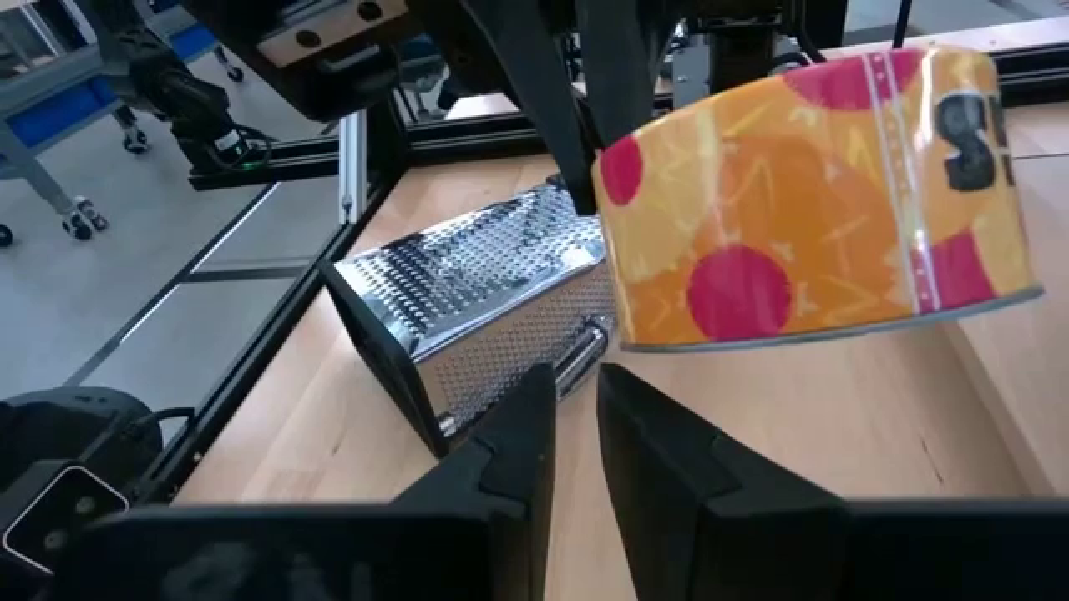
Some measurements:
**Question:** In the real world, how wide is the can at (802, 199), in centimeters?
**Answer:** In reality, the can at (802, 199) is 3.3 centimeters wide.

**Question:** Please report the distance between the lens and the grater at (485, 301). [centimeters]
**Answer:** The depth of the grater at (485, 301) is 28.8 centimeters.

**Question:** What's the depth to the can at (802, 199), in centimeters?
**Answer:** The can at (802, 199) sits 6.7 centimeters from the camera.

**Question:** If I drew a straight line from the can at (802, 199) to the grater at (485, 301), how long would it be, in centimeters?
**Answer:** The estimated distance from the grater at (485, 301) to the can at (802, 199) is 22.9 centimeters.

